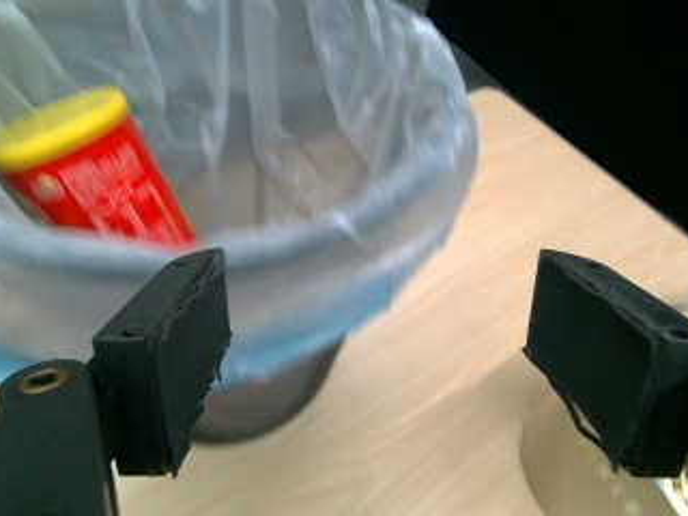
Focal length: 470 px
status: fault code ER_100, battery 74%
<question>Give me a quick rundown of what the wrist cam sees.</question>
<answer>Two black gripper fingers are open over a light wood-look surface. On the left is a dark bin with a translucent plastic liner, holding a red container with a yellow top. A beige rounded object is partly visible at the lower right, and the upper right corner is black.</answer>
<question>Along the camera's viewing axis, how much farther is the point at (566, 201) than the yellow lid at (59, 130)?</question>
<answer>15.2 inches</answer>
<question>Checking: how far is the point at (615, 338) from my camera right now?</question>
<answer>3.0 inches</answer>
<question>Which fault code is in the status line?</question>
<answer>The fault code is ER_100.</answer>
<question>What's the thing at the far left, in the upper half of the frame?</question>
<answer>It's a red container with a yellow lid and pale printing on its side.</answer>
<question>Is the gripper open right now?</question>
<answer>Yes, it's open.</answer>
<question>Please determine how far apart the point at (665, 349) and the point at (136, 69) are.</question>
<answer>12.4 inches</answer>
